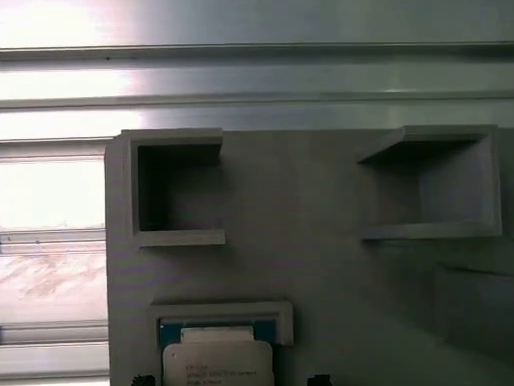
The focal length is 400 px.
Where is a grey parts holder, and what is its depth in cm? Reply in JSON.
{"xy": [435, 173], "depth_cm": 15.7}
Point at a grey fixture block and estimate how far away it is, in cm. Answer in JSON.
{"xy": [480, 307], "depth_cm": 14.7}
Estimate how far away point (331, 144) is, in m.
0.170
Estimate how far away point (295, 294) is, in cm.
16.9
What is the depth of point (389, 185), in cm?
17.0
